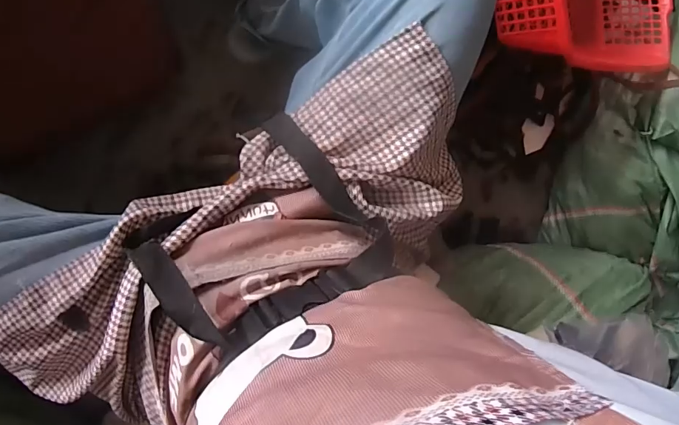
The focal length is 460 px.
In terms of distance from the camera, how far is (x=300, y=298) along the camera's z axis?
31.3cm

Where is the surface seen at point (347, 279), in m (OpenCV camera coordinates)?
(0.006, 0.050, 0.338)

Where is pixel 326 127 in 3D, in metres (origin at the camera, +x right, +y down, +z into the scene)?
(-0.012, -0.073, 0.389)

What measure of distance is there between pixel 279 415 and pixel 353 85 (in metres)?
0.273

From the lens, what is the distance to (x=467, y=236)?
2.896 ft

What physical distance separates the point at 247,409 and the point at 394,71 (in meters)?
0.283

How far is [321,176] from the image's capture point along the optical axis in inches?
14.26

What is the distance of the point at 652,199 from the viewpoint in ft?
2.737

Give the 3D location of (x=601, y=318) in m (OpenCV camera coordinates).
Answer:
(0.487, 0.203, 0.736)

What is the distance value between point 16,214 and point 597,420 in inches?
17.82

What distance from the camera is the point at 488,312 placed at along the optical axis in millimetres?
764

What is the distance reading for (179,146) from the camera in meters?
0.702

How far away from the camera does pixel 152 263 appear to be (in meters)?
0.289

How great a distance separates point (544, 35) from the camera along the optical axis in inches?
22.34

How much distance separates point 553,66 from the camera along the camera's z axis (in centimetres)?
89.3
